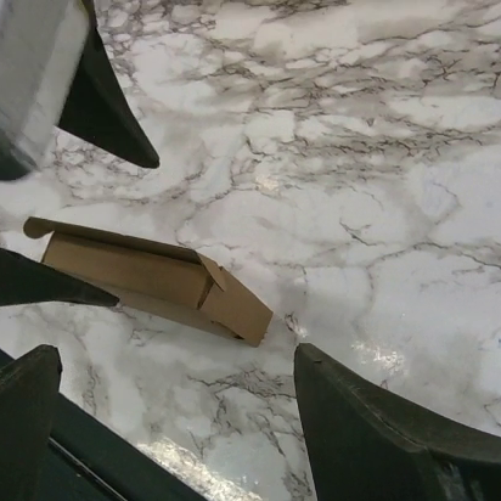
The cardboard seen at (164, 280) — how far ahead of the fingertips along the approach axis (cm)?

9.2 cm.

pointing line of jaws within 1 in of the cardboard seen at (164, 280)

No.

